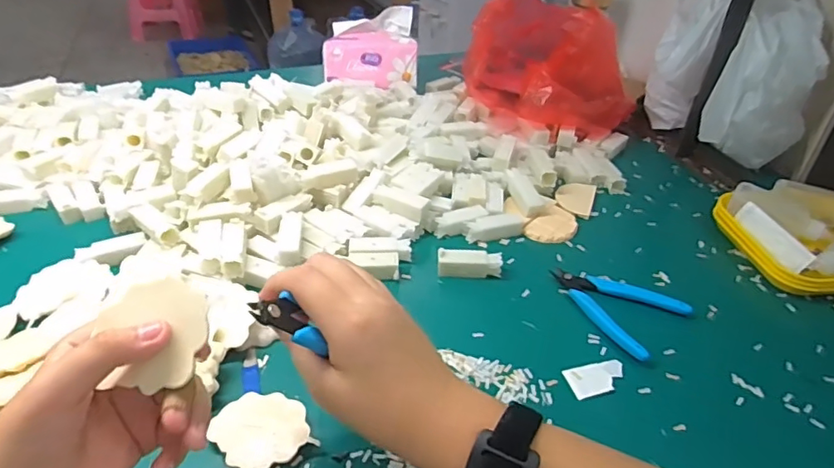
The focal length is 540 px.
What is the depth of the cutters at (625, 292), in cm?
49.0
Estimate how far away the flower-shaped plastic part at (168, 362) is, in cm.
27.8
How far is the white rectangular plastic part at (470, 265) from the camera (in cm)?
52.2
